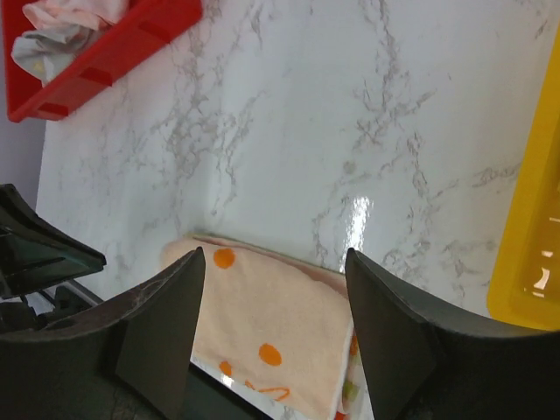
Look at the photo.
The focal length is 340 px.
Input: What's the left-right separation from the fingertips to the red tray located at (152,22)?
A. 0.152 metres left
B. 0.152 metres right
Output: A
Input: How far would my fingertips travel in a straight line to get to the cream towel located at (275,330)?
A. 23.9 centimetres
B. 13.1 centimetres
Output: A
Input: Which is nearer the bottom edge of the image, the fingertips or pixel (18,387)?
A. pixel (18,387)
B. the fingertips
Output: A
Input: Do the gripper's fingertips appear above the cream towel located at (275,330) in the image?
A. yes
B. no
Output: A
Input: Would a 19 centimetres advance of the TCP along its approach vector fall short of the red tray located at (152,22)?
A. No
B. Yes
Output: B
